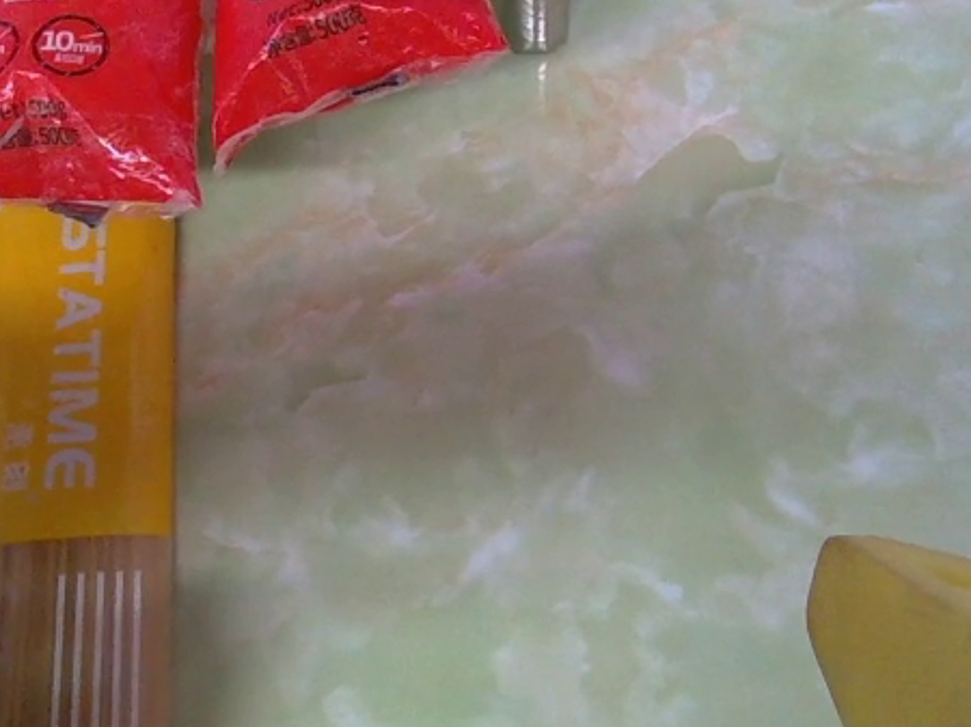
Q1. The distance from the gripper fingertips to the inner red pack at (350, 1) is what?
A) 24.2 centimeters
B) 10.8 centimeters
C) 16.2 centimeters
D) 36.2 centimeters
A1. C) 16.2 centimeters

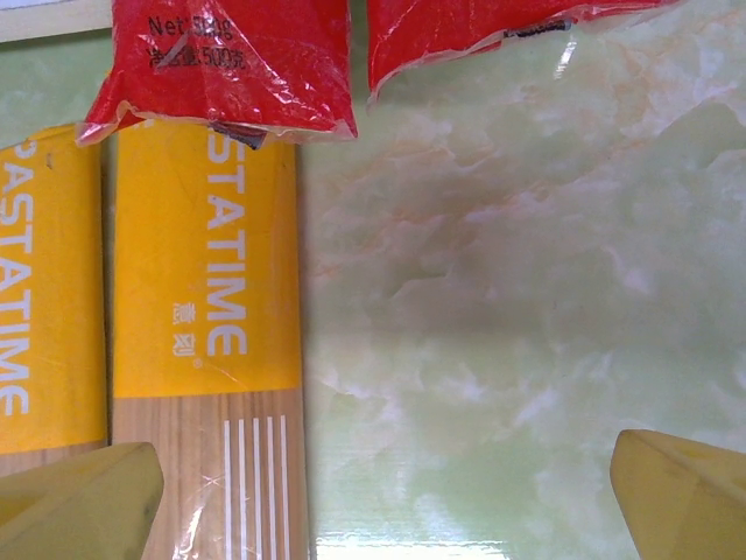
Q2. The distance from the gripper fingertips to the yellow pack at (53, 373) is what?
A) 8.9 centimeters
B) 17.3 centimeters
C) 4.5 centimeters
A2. B) 17.3 centimeters

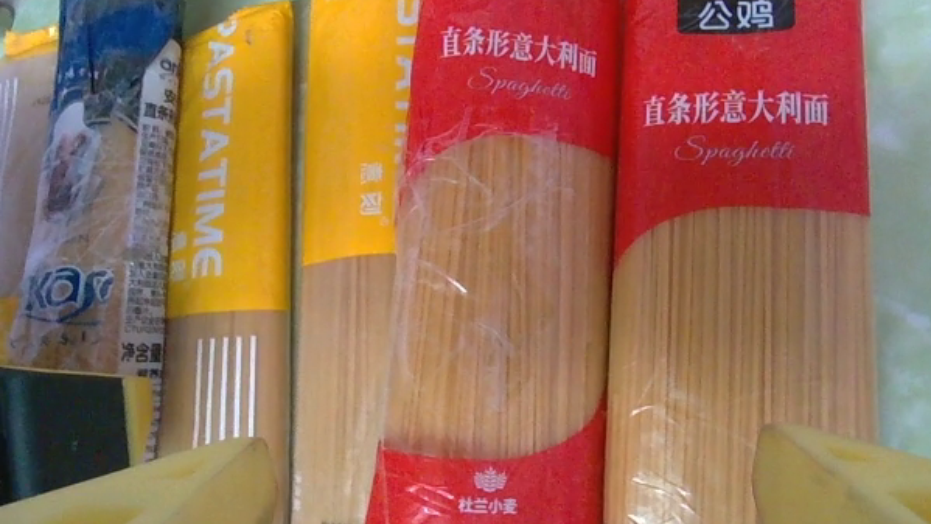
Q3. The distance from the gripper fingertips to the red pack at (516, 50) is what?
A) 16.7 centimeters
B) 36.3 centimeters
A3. A) 16.7 centimeters

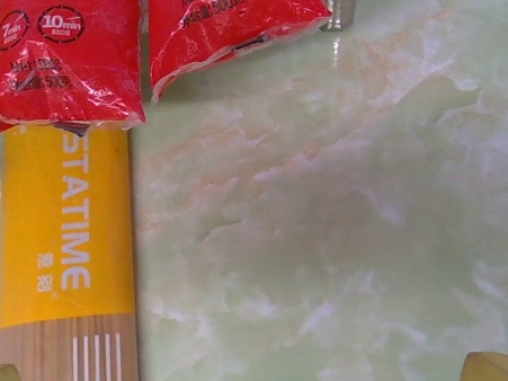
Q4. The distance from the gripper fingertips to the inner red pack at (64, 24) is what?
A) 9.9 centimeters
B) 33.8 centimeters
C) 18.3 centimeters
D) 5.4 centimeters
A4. C) 18.3 centimeters

